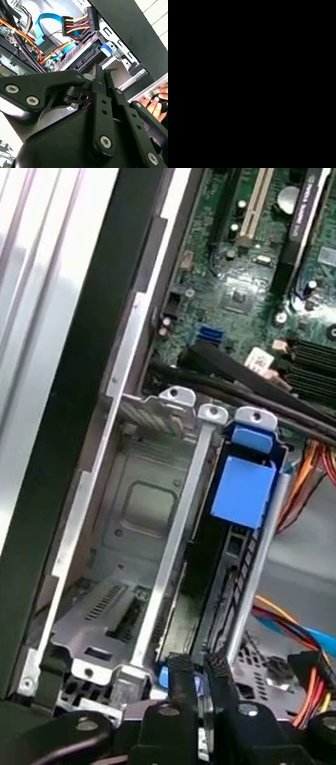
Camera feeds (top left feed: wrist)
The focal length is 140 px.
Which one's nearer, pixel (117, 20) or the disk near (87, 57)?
Going with pixel (117, 20).
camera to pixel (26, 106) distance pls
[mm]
The depth is 67 millimeters.
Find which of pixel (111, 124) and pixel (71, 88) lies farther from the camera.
Pixel (71, 88) is farther.
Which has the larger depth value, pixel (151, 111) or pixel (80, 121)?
My answer is pixel (151, 111).
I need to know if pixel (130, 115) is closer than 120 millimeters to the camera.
Yes.
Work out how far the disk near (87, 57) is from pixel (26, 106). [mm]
Looks like 145 millimeters.
